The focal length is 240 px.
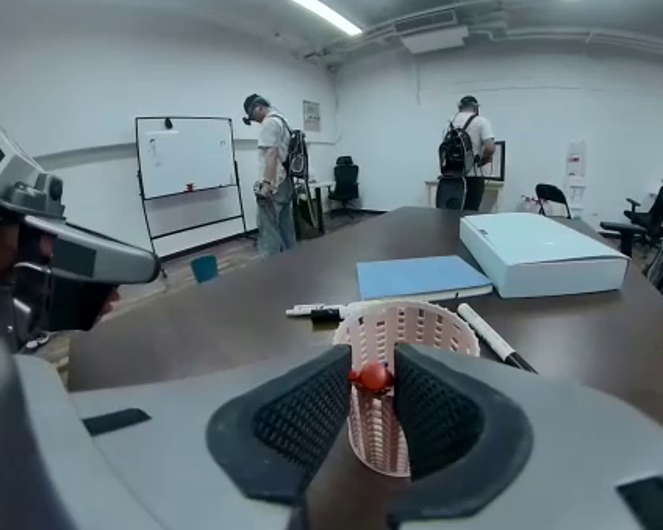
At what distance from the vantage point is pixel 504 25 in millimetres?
1575

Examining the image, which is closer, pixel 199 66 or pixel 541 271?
pixel 541 271

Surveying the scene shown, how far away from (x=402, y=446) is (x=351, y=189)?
4.580m

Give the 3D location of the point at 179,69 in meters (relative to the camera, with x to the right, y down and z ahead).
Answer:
(-2.061, -2.326, 2.192)

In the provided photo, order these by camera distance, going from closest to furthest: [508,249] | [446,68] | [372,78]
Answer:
[508,249]
[446,68]
[372,78]

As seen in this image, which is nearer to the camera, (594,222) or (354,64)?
(594,222)

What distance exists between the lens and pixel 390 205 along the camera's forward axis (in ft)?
13.732

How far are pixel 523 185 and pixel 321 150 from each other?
11.841ft

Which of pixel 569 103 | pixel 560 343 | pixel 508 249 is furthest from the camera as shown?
pixel 569 103

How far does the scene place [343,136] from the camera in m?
4.353

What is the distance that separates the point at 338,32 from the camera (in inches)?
109.07

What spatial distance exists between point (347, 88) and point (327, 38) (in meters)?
1.100

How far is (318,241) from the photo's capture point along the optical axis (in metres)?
0.660

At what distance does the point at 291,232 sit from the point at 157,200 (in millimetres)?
1838

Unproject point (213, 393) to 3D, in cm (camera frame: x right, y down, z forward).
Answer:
(-3.5, 3.8, 6.6)

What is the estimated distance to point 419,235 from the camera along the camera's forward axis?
641 mm

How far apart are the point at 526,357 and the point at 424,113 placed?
4.152 metres

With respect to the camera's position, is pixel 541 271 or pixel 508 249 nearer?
pixel 541 271

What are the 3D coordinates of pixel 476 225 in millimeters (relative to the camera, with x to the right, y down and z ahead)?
(325, -82, 463)

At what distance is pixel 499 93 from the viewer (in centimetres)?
229.2

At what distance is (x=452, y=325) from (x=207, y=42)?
408.8 centimetres

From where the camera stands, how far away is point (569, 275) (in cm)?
25.8

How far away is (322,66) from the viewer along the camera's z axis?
12.155 feet
